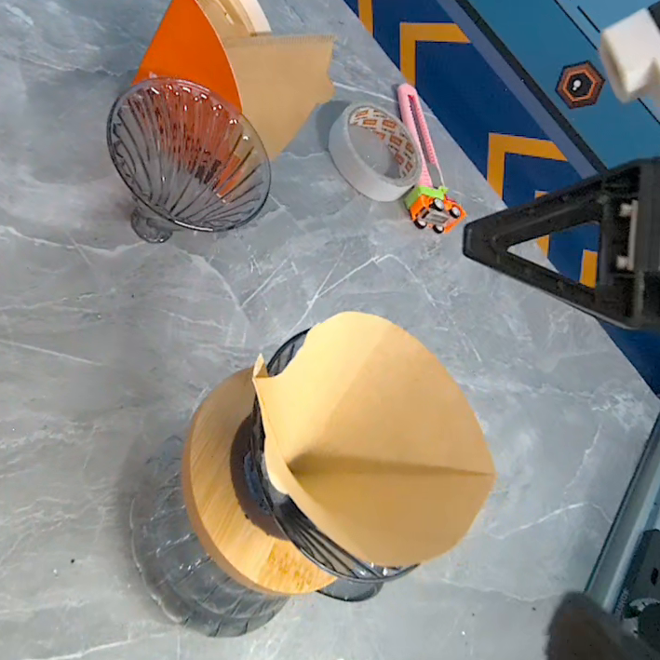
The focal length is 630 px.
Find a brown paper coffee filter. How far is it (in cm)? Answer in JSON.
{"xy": [381, 462], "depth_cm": 28.3}
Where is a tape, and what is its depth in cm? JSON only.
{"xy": [375, 152], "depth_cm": 61.2}
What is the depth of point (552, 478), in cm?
53.7
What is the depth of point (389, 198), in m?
0.590
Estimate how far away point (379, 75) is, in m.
0.684
